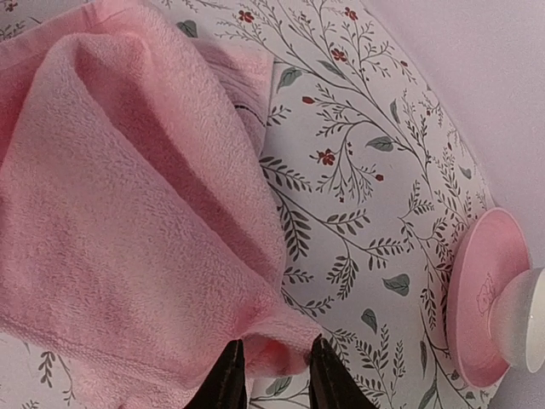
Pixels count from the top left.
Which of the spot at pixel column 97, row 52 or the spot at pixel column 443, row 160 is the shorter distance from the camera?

spot at pixel column 97, row 52

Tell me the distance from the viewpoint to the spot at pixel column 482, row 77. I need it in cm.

24.1

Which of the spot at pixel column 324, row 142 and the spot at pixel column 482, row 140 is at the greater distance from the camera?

spot at pixel column 482, row 140

